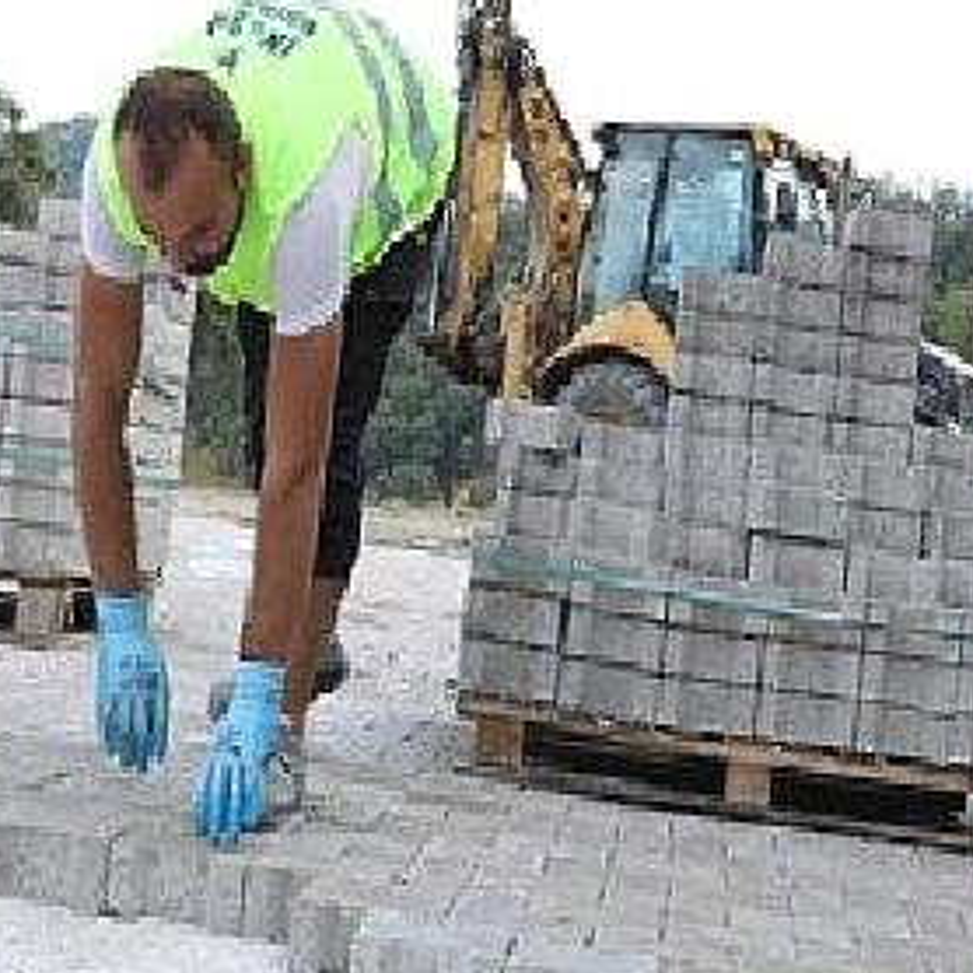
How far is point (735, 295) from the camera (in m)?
5.57
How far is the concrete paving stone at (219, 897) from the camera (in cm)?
359.2
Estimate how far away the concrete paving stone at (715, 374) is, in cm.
555.5
